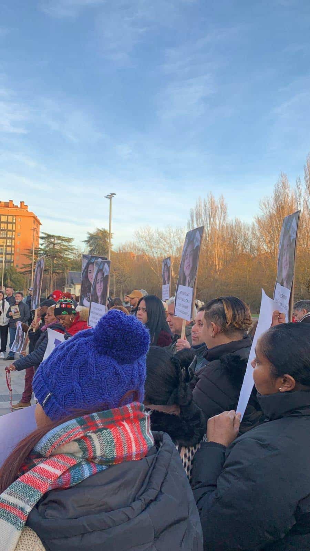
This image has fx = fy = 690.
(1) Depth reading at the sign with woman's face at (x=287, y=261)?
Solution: Approximately 3.32 meters.
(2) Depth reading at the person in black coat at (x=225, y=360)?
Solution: Approximately 2.98 meters.
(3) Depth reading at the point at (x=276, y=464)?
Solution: Approximately 2.24 meters.
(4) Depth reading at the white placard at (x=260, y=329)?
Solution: Approximately 3.09 meters.
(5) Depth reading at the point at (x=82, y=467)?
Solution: Approximately 1.87 meters.
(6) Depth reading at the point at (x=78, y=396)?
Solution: Approximately 1.94 meters.
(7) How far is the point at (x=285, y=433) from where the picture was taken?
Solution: About 2.30 meters.
